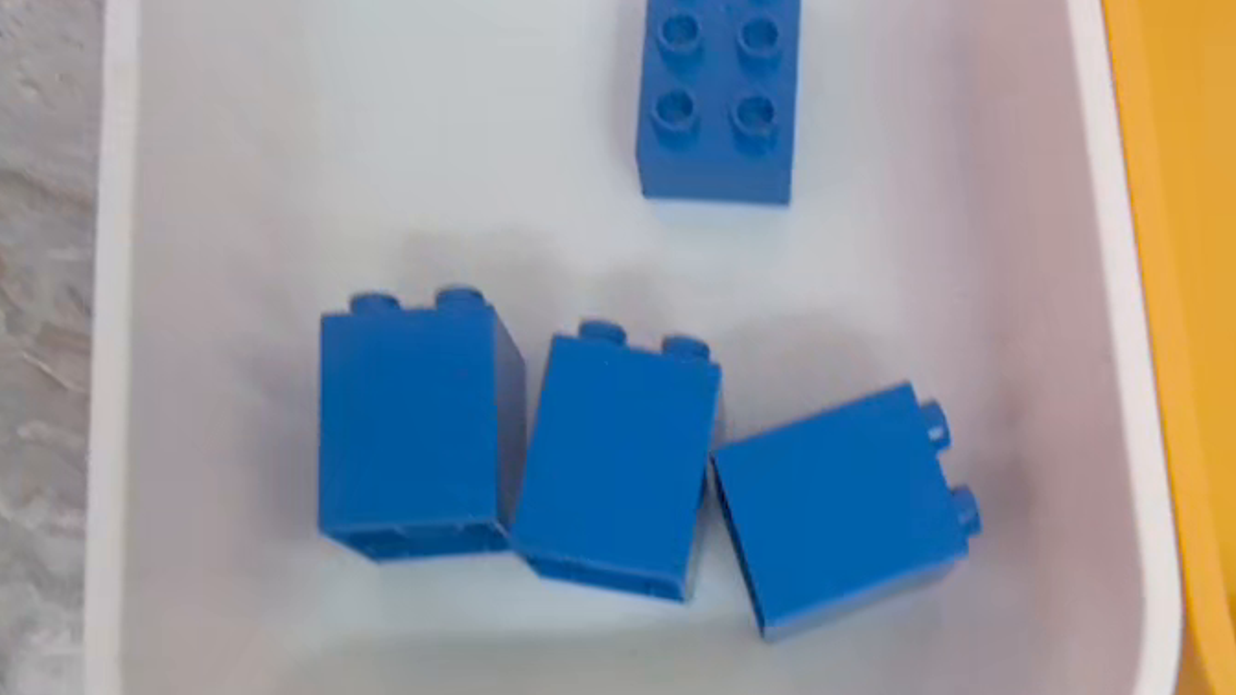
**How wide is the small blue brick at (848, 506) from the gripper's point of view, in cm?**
3.9 cm

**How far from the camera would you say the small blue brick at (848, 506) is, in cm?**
22.2 cm

